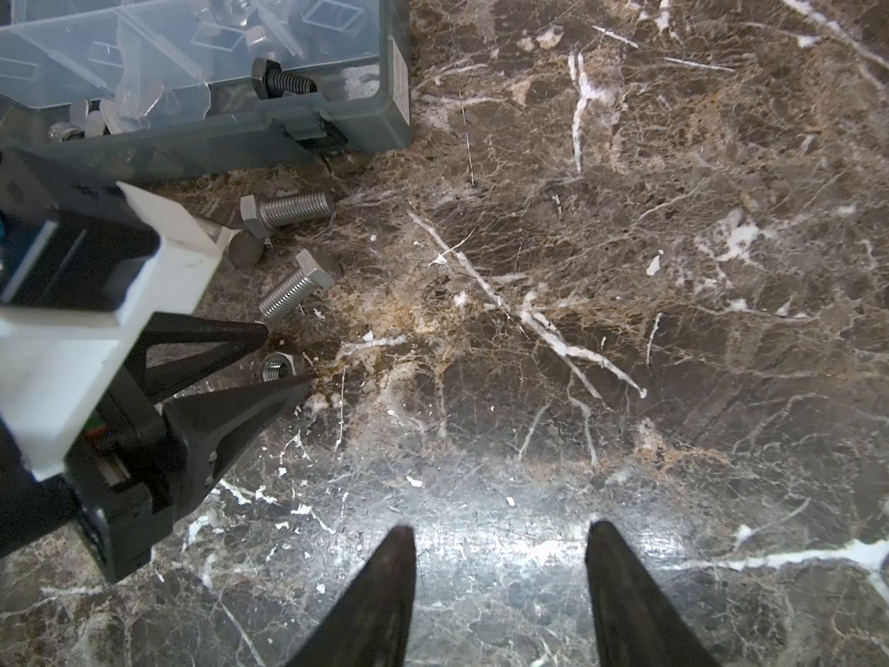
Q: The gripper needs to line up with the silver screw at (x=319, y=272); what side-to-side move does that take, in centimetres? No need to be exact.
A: For the silver screw at (x=319, y=272): 11 centimetres to the left.
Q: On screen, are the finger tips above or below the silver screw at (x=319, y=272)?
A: In the picture, the finger tips are below the silver screw at (x=319, y=272).
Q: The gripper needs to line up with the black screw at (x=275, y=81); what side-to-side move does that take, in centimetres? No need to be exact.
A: For the black screw at (x=275, y=81): 14 centimetres to the left.
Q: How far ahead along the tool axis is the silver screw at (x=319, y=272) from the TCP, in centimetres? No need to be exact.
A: Around 14 centimetres to go.
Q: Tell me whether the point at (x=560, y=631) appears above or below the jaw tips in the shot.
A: The point at (x=560, y=631) appears below the jaw tips in the shot.
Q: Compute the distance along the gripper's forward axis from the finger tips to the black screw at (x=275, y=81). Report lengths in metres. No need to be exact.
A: Around 0.21 metres forward.
